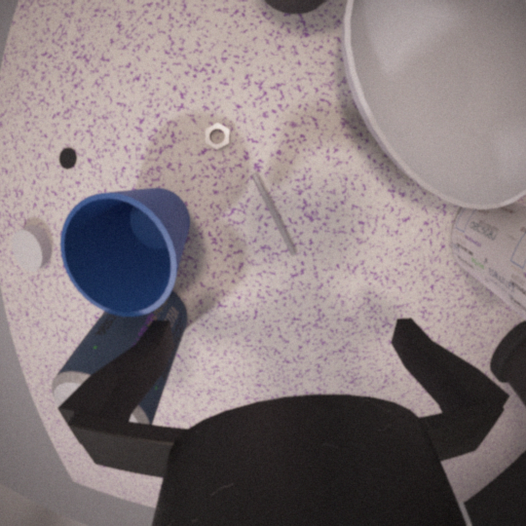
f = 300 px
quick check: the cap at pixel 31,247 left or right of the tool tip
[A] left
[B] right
A
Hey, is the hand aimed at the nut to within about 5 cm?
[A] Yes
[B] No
B
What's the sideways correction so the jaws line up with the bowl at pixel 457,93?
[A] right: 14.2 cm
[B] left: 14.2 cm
A
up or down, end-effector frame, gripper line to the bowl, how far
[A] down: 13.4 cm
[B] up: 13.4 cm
B
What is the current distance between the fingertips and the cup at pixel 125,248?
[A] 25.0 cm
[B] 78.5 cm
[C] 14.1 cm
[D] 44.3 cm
C
